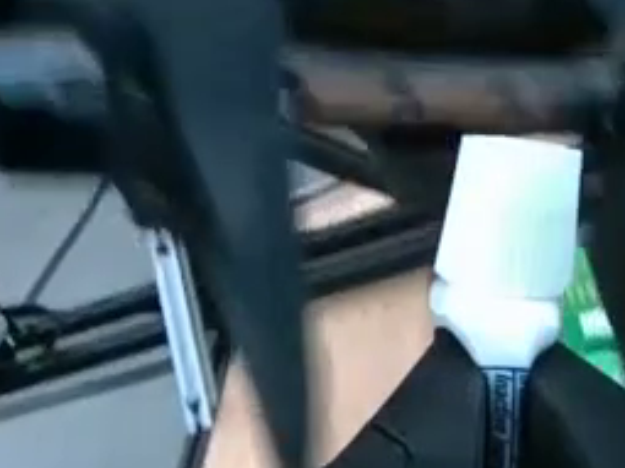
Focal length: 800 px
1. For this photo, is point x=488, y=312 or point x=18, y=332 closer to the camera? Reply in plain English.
Checking point x=488, y=312 against point x=18, y=332, the one with less depth is point x=488, y=312.
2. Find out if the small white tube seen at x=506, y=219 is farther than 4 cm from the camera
yes
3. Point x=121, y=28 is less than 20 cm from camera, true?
yes
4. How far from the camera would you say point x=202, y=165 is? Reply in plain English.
The distance from the camera to point x=202, y=165 comes out to 11.8 cm.
